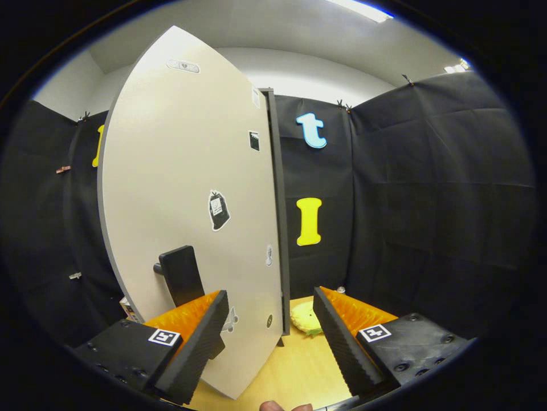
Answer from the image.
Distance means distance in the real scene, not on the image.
distance point column 306, row 209 to point column 338, row 166: 38.0 cm
camera-to-point column 306, row 209 distance: 101.2 cm
viewer distance to point column 359, row 136: 105.3 cm
point column 338, row 166 depth: 107.6 cm
point column 294, row 170 camera depth: 99.1 cm
dist point column 312, row 79 to point column 355, row 185: 96.4 cm
distance between point column 326, row 266 and point column 294, row 170: 67.7 cm
camera depth of point column 326, row 266: 105.4 cm
